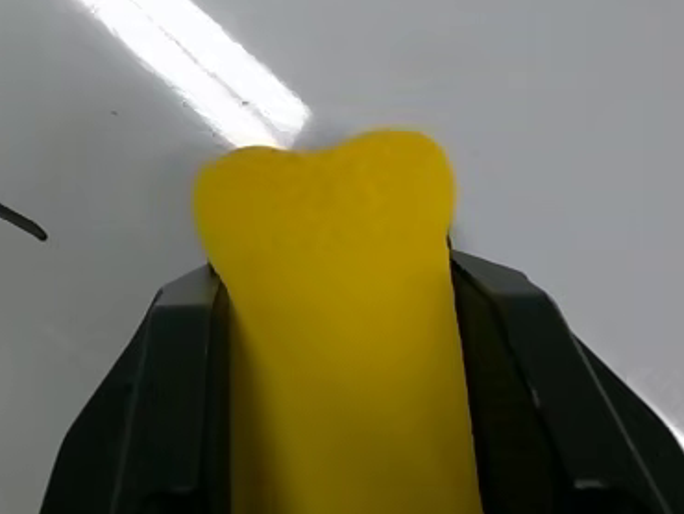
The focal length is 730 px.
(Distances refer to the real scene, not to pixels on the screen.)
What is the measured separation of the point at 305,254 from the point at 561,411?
3.5 cm

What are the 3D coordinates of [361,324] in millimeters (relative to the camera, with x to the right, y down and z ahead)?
(2, 8, 87)

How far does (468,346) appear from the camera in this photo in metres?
0.09

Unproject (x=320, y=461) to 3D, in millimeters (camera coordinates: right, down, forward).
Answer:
(-3, 22, 82)

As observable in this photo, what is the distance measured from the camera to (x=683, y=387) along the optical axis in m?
0.11

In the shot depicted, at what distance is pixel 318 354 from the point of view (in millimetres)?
86

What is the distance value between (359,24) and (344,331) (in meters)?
0.06

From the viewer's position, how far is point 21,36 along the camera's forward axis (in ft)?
0.40

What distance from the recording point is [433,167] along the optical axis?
95 millimetres

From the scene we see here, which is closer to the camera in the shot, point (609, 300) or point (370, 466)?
point (370, 466)

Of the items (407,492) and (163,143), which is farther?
(163,143)

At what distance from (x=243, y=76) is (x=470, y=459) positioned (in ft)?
0.23

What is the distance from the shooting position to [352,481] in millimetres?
81

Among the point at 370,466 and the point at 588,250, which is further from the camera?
the point at 588,250

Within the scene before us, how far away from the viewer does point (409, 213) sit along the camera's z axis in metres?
0.09

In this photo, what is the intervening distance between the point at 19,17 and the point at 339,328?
8.4 cm

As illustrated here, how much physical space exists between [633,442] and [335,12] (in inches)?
3.27

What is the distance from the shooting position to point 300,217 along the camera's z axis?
9.1cm

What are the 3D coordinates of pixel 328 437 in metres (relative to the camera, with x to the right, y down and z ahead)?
(-0.002, 0.020, 0.082)

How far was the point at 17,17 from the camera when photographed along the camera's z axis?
0.12m

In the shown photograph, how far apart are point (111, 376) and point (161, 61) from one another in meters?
0.07
